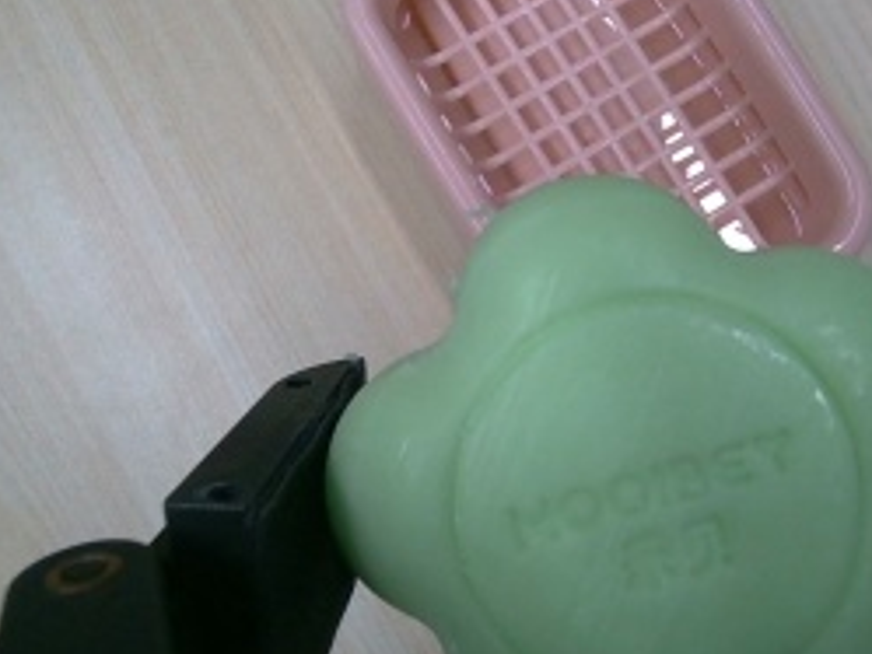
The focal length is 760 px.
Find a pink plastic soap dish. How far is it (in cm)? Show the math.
Pixel: (618, 82)
Edges: (386, 92), (814, 92)
Size in the image = 814 - 386 = 428 px
True size ≈ 9.8 cm
Depth = focal length * true size / size in the image = 760 * 9.8 / 428 = 17.4 cm
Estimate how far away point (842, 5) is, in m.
0.21
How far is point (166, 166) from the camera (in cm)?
19.8
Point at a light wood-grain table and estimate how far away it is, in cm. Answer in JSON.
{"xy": [1, 197], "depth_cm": 19.5}
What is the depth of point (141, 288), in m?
0.20
